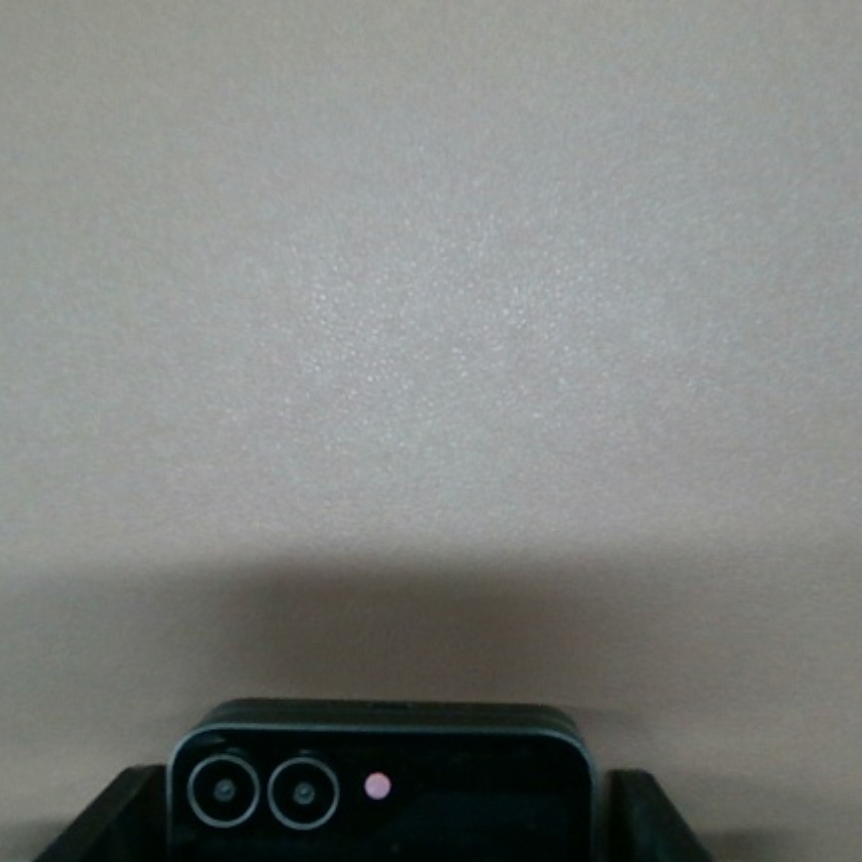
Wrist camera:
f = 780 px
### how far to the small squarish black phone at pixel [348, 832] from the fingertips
around 1.5 in

